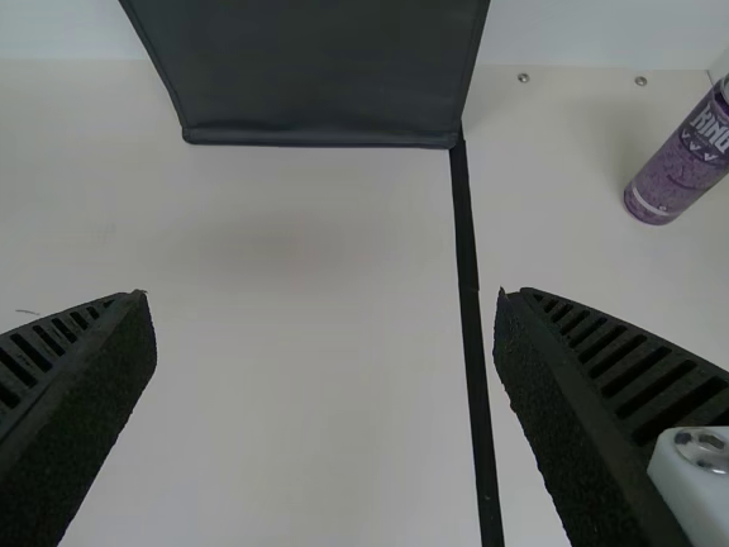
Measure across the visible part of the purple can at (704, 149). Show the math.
True size: about 5.5 cm
Edge pixels: (681, 126), (728, 173)
Size in the image = sqrt((728 - 681)^2 + (173 - 126)^2) = 66 px
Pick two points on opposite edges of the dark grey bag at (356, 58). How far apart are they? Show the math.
True size: about 29.2 cm
Edge pixels: (151, 58), (475, 58)
Size in the image = 475 - 151 = 324 px
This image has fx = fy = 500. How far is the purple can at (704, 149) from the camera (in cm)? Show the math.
Distance from the camera = focal length * true size / size in the image = 500 * 5.5 / 66 = 41.7 cm
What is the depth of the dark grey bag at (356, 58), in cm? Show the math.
Distance from the camera = focal length * true size / size in the image = 500 * 29.2 / 324 = 45.1 cm
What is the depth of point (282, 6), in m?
0.40
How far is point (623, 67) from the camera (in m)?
0.60
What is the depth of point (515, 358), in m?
0.10
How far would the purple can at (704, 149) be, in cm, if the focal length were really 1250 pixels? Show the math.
Distance from the camera = focal length * true size / size in the image = 1250 * 5.5 / 66 = 104.2 cm
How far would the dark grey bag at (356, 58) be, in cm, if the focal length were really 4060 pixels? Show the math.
Distance from the camera = focal length * true size / size in the image = 4060 * 29.2 / 324 = 365.9 cm
